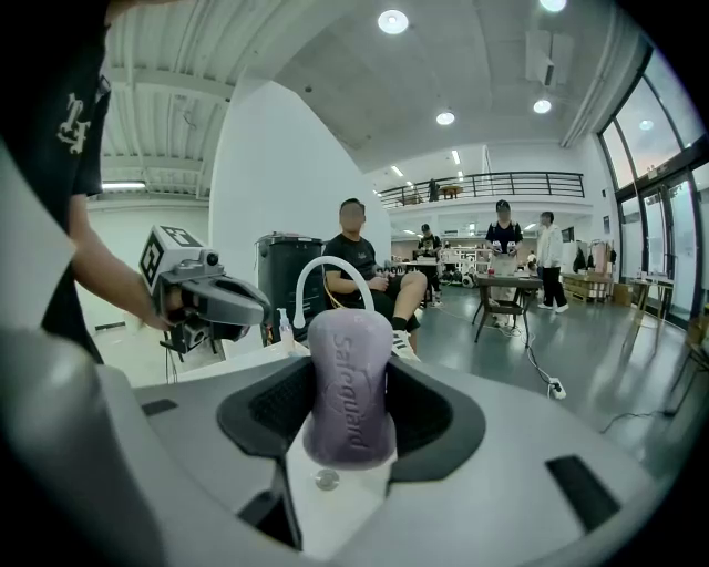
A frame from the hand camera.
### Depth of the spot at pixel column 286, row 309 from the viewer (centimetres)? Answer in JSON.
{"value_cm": 133.8}

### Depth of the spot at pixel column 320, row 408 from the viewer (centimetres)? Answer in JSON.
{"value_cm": 8.2}

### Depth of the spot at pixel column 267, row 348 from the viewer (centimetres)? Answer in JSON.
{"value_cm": 58.9}

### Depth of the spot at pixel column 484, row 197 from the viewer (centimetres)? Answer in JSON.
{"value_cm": 409.1}

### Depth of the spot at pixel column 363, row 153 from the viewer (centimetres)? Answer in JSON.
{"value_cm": 578.7}

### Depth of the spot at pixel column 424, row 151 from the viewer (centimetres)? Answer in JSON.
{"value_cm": 489.8}

